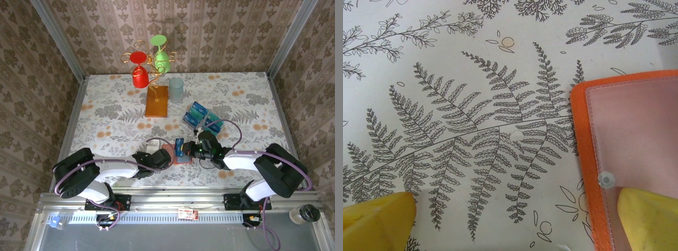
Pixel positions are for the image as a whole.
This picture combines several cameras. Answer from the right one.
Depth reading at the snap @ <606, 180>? Approx. 10 cm
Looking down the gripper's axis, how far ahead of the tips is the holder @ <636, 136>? Approx. 2 cm
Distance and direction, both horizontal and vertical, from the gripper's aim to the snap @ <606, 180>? Right 4 cm and up 0 cm
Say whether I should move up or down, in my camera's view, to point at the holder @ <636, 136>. Up
